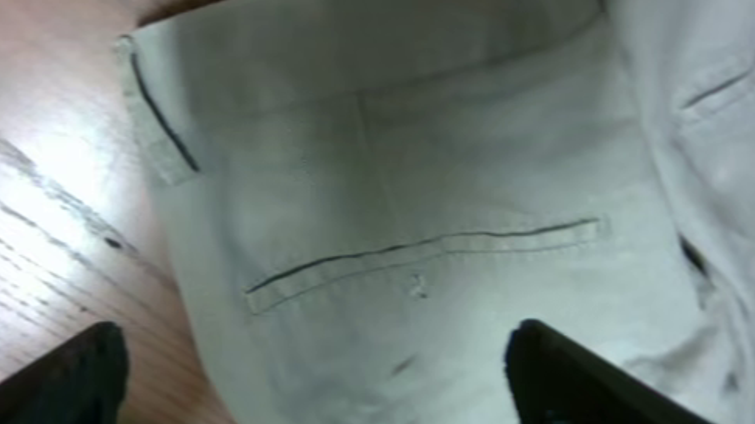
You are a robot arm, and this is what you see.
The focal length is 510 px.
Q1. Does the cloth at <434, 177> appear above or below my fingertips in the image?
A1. above

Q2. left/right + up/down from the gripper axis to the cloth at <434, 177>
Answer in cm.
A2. 4.8 centimeters right, 2.3 centimeters down

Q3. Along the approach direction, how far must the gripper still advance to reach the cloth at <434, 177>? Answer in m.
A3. 0.116 meters

